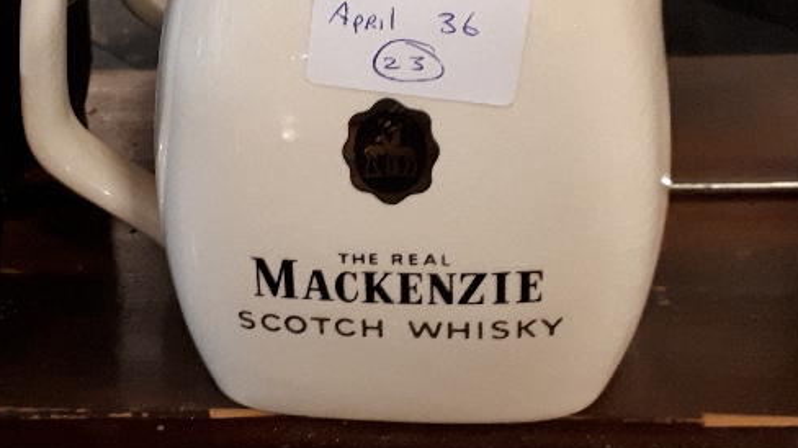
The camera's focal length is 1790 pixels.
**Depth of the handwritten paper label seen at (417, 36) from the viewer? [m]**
Looks like 0.422 m.

